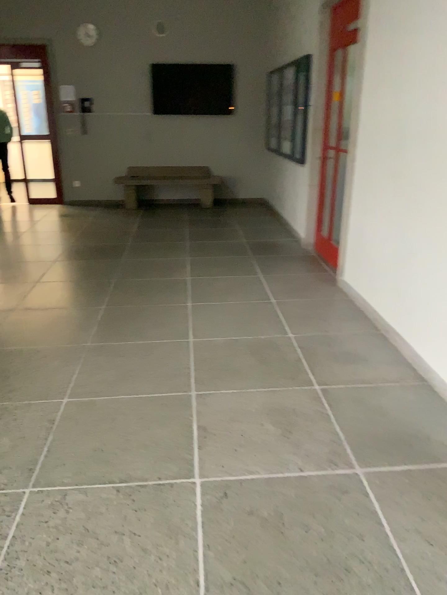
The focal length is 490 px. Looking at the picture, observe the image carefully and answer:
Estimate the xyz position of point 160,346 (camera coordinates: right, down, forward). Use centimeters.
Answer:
(-40, 36, 322)

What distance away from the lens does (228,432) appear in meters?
2.36

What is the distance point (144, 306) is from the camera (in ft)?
12.7

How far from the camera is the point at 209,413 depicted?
250 centimetres

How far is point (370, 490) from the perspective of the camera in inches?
78.3

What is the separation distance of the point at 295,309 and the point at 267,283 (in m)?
0.63

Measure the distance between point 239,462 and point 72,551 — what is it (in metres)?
0.76

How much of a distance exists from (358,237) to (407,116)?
105 centimetres

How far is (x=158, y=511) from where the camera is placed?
1889 millimetres

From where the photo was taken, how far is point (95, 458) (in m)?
2.18

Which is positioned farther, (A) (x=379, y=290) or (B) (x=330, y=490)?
(A) (x=379, y=290)

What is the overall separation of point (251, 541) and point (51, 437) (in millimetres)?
1092

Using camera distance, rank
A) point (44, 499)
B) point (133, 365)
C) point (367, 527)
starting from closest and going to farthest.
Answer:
1. point (367, 527)
2. point (44, 499)
3. point (133, 365)

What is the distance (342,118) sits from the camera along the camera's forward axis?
4109 mm

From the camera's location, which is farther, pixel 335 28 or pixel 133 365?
pixel 335 28

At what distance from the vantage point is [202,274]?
4.64 m

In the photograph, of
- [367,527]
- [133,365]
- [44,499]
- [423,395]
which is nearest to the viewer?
[367,527]

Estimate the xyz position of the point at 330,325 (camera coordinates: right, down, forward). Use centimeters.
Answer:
(77, 25, 352)

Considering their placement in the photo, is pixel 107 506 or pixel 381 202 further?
pixel 381 202

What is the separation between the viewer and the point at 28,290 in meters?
4.23

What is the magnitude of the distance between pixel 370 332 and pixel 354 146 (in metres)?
1.51

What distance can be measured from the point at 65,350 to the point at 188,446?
128 centimetres

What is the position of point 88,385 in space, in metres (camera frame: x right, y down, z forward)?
(-0.75, 0.53, 2.76)
